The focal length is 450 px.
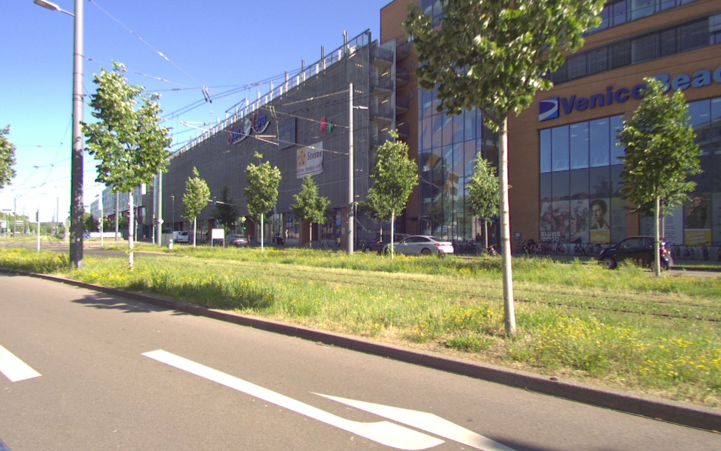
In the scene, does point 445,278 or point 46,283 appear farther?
point 445,278

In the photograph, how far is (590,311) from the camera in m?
8.97

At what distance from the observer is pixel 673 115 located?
48.8ft

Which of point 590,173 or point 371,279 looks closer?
point 371,279

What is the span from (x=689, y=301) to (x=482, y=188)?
63.2 ft

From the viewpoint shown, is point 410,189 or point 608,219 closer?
point 410,189

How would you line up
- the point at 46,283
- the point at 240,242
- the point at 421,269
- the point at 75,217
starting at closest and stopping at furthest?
the point at 46,283 → the point at 75,217 → the point at 421,269 → the point at 240,242

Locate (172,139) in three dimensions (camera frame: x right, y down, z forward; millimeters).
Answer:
(-5693, -2541, 13269)

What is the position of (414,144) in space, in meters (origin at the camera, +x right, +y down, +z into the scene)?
(6.12, -9.07, 51.13)

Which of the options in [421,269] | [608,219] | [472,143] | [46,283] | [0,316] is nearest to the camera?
[0,316]

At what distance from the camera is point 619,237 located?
33.9 m

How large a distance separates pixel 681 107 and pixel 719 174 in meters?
19.8

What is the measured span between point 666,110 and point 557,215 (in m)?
23.3

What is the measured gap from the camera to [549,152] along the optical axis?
3796cm

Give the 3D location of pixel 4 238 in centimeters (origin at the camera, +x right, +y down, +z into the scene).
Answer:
(-6038, 216, 7352)

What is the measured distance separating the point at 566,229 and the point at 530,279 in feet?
81.0

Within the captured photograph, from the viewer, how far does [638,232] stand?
32837 millimetres

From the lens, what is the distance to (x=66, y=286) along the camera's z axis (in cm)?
1209

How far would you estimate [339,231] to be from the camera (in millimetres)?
54510

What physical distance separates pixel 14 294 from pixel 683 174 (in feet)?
64.7

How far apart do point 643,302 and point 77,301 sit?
1251 centimetres

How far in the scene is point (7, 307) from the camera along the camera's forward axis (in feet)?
29.0

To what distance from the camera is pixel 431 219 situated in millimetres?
43821
